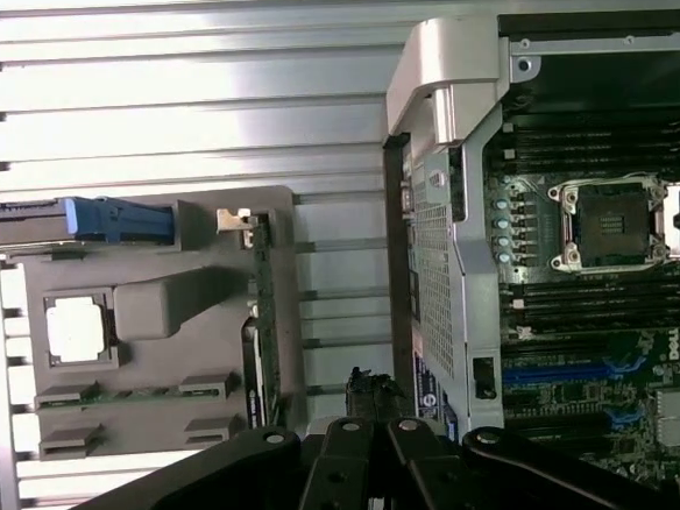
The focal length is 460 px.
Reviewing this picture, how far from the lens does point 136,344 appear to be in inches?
14.70

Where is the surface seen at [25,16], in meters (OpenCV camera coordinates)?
(-0.255, -0.193, 0.371)

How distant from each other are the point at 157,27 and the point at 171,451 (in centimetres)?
34.9

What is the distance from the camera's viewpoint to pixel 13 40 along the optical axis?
37.1cm

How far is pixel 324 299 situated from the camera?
0.382m

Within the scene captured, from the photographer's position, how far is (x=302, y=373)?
0.378 m

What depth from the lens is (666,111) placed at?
0.353m

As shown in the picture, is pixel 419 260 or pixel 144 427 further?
pixel 144 427

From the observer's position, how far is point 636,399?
367 millimetres

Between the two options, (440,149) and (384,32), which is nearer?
(440,149)

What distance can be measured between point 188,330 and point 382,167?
0.207m

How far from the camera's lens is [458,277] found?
21.8 cm

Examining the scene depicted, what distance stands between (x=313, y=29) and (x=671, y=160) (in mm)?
306

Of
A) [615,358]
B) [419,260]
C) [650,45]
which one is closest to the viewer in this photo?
[650,45]

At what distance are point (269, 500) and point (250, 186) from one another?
305 millimetres

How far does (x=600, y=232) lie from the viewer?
1.178 feet

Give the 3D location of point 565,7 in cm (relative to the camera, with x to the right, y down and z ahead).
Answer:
(18.6, -20.4, 36.9)

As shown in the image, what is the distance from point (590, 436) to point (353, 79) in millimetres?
349

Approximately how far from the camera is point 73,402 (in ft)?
1.153

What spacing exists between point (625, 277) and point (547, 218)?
0.080 meters

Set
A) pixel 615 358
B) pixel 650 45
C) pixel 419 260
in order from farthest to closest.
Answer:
pixel 615 358
pixel 419 260
pixel 650 45

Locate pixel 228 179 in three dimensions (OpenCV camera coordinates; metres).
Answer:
(-0.091, -0.062, 0.377)
